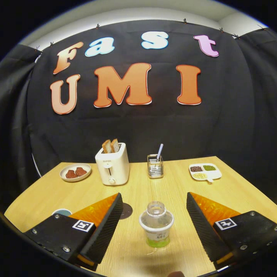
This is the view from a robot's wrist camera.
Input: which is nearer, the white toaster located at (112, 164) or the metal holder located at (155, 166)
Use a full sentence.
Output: Between the metal holder located at (155, 166) and the white toaster located at (112, 164), the nearer to the camera turns out to be the white toaster.
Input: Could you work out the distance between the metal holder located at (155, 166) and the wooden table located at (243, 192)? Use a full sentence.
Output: The distance from the metal holder located at (155, 166) to the wooden table located at (243, 192) is 430 mm.
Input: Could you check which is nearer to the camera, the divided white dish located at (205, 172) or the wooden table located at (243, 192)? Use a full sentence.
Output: Between the divided white dish located at (205, 172) and the wooden table located at (243, 192), the one that comes first in depth is the wooden table.
